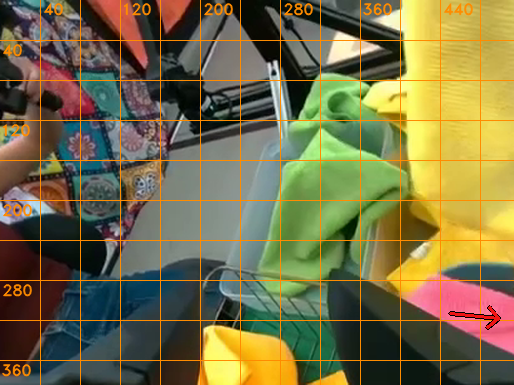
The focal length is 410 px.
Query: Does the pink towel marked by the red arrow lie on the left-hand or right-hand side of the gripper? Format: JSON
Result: {"value": "right"}
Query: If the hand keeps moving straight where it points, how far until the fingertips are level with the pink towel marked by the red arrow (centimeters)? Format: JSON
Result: {"value_cm": 13}
